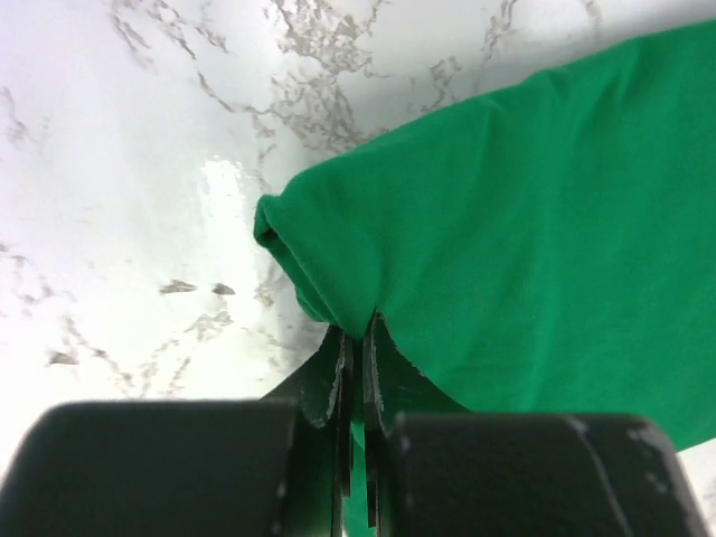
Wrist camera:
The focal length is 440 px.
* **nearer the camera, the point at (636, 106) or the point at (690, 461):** the point at (636, 106)
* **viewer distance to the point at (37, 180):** 6.6 inches
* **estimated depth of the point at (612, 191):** 7.3 inches
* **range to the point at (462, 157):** 6.5 inches
